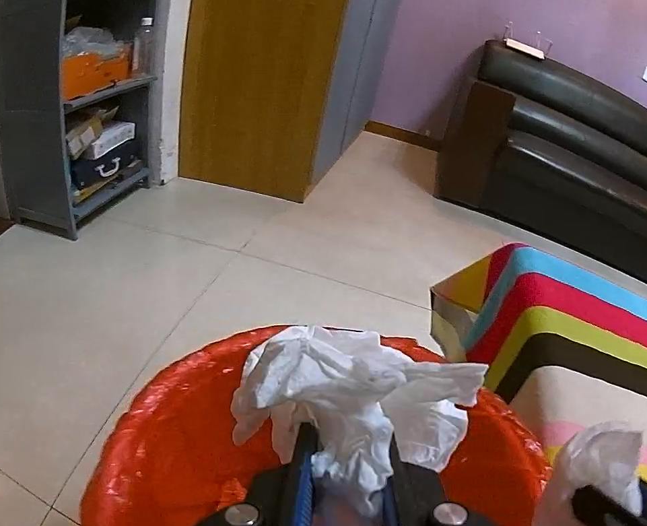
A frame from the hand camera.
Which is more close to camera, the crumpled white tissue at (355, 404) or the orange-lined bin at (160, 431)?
the crumpled white tissue
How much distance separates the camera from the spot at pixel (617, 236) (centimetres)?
~153.2 cm
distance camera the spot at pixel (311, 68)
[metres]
~1.195 m
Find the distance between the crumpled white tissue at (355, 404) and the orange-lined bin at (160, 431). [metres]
~0.180 m
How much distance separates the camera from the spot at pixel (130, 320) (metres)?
~0.856 m
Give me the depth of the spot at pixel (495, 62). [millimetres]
~1840 mm
